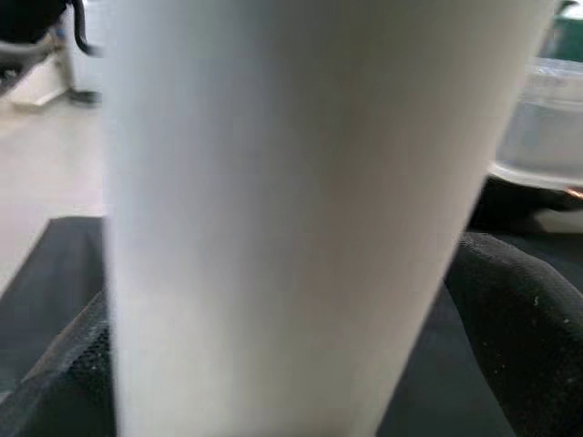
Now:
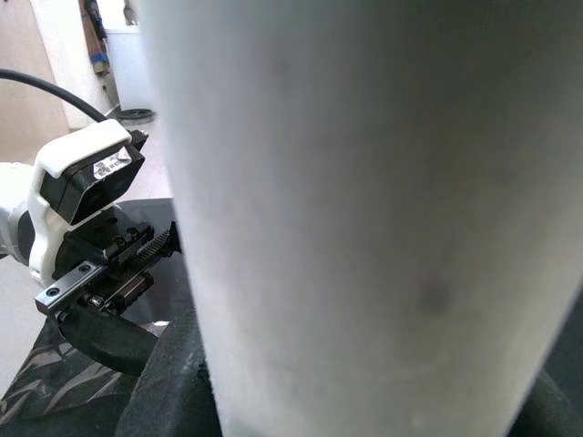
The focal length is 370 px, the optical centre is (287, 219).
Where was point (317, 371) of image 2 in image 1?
out of view
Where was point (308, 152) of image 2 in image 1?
out of view
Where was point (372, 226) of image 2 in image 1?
out of view
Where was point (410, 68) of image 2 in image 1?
out of view
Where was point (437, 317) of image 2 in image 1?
out of view
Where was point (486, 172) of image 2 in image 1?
out of view
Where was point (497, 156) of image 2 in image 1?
out of view
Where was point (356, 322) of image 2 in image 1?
out of view
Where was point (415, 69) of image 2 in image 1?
out of view
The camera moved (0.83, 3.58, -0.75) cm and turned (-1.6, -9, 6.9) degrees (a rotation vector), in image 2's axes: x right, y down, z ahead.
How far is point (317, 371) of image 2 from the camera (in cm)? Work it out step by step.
Same point in image 1: out of view, so can't triangulate
Estimated depth ≈ 5.7 cm
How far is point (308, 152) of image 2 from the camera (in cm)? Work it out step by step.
Same point in image 1: out of view, so can't triangulate
Estimated depth ≈ 4.4 cm
